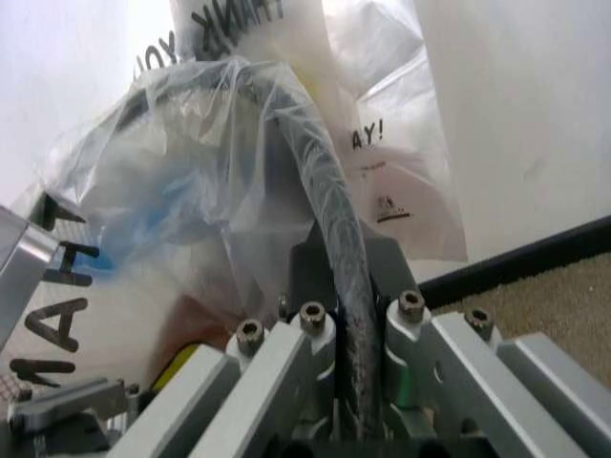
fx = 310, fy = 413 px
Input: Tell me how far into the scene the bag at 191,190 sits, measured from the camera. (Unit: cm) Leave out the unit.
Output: 16
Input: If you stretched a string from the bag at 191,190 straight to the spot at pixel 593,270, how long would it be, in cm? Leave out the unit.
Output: 61
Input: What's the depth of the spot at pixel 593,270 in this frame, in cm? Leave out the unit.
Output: 48
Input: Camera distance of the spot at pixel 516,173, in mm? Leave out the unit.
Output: 438
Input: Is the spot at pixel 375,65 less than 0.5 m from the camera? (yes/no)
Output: Yes.
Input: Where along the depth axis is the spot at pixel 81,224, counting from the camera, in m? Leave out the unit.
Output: 0.18
